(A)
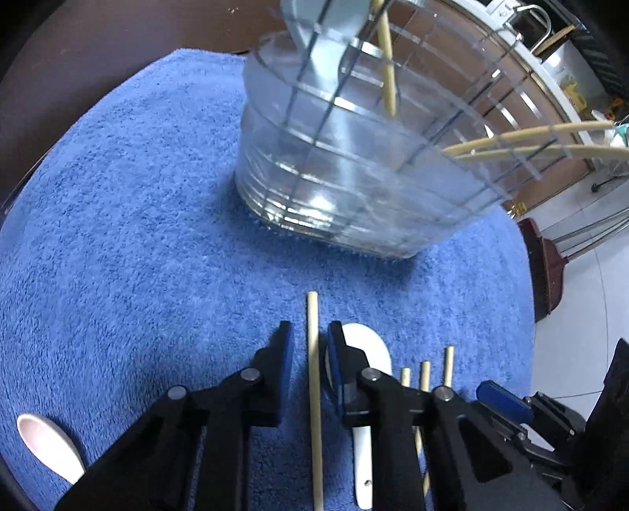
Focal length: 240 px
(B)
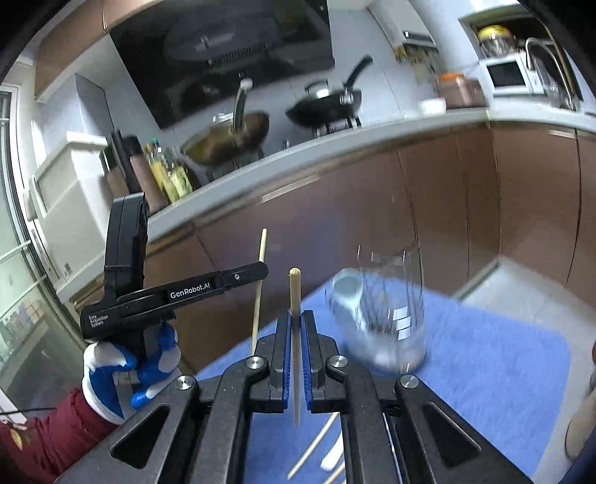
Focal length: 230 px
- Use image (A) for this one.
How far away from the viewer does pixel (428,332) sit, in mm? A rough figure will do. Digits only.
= 160
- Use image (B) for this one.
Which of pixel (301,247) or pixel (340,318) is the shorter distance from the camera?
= pixel (340,318)
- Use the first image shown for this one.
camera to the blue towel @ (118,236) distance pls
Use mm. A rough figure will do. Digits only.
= 110
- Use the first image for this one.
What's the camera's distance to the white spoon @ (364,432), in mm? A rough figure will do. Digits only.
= 116
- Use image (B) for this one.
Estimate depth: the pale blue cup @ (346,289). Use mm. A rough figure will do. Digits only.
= 344
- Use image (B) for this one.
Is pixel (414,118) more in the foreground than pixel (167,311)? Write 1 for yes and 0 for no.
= 0
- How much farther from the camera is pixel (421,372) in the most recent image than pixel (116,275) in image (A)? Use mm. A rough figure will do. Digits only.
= 180
